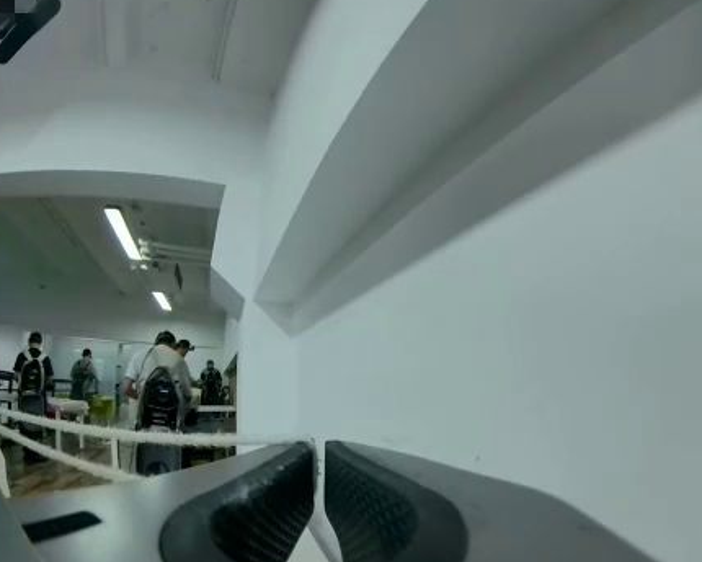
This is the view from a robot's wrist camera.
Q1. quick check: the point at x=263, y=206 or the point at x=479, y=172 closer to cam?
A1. The closer one is the point at x=479, y=172.

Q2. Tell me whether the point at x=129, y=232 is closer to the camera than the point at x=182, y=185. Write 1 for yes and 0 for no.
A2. 0

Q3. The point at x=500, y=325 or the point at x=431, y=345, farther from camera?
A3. The more distant is the point at x=431, y=345.

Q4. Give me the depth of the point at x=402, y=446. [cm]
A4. About 36 cm.

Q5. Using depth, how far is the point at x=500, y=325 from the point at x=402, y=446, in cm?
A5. I get 26 cm.

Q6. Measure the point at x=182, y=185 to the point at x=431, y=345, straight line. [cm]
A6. Looks like 145 cm.

